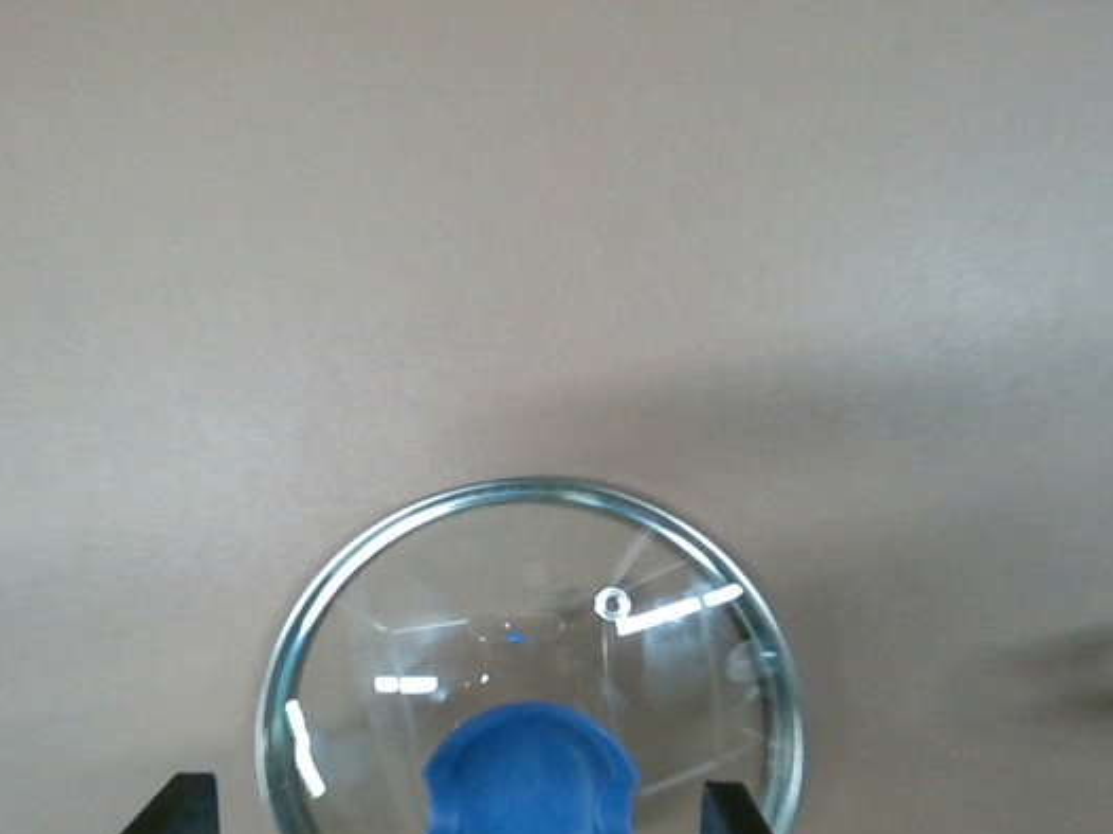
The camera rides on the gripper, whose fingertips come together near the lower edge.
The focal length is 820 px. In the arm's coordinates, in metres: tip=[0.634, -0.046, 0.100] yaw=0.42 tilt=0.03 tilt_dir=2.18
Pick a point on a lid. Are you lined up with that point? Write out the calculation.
Lid: at (513, 682)
Where the gripper would land: (473, 749)
Offset right in the picture ≈ 0.009 m
Offset up in the picture ≈ 0.004 m
Picture right, in the arm's axes = (cos(yaw), sin(yaw)) = (cos(0.42), sin(0.42)) = (0.913, 0.408)
Picture up, in the arm's axes = (-sin(yaw), cos(yaw)) = (-0.408, 0.913)
Move = offset right × picture right + offset up × picture up = 0.009 × (0.913, 0.408) + 0.004 × (-0.408, 0.913) = (0.007, 0.007) m
New position = tip + move = (0.634, -0.046) + (0.007, 0.007) = (0.641, -0.039) m
Distance to move = √(0.007² + 0.007²) = 0.010 m
Lined up (within 0.02 m)? 0.010 < 0.02, so yes
